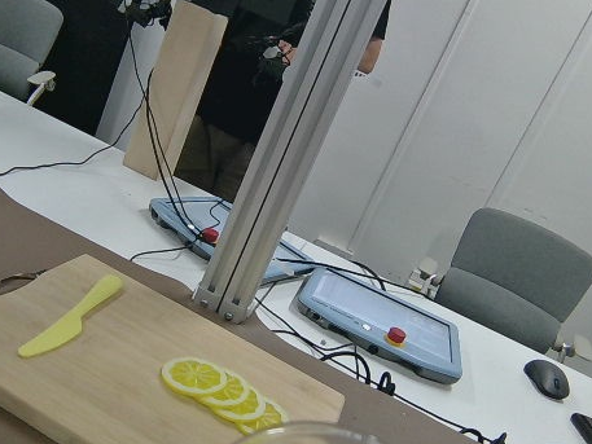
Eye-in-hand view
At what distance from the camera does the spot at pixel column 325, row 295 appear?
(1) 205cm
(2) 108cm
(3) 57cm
(2)
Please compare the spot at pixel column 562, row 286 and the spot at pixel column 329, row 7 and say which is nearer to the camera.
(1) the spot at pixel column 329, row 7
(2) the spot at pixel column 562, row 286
(1)
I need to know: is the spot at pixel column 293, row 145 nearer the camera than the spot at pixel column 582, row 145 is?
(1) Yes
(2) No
(1)
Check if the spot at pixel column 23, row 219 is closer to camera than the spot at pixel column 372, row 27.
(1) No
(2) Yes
(1)
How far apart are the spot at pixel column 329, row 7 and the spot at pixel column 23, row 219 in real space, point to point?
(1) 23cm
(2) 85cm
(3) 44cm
(3)
